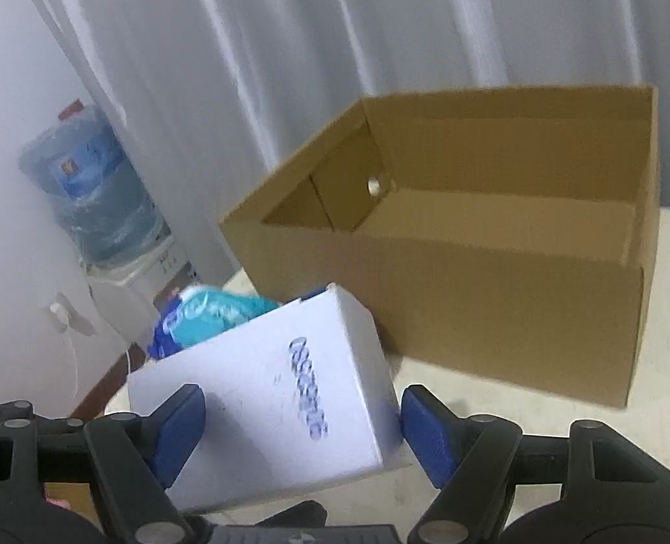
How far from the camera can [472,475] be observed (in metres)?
0.073

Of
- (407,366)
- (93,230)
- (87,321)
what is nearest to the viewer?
(407,366)

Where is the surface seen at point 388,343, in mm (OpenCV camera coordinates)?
(38, 51, 341)

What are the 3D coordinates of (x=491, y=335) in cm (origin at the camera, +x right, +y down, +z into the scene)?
(9.1, 3.7, 26.9)

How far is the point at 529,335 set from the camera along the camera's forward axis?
24.9cm

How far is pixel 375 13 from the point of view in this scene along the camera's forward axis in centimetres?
51.7

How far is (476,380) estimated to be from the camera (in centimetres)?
30.4

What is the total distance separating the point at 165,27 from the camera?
0.659 m

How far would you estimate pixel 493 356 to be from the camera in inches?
11.04

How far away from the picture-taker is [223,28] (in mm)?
605

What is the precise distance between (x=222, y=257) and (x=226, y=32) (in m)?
0.538

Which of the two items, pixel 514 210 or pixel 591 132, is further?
pixel 514 210

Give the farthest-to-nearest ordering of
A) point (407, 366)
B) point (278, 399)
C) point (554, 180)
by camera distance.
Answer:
point (554, 180), point (407, 366), point (278, 399)

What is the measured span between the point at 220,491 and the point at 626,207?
39.6cm

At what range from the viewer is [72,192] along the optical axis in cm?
102.6

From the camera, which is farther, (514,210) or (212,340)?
(514,210)

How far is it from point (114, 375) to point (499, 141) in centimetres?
136.2

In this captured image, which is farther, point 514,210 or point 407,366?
point 514,210

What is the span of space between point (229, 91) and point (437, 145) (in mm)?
372

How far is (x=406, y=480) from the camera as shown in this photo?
0.266 meters

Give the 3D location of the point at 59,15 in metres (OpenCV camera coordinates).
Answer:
(-0.562, -0.541, 0.780)

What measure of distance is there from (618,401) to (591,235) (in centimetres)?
16.9

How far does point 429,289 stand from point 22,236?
115.8cm
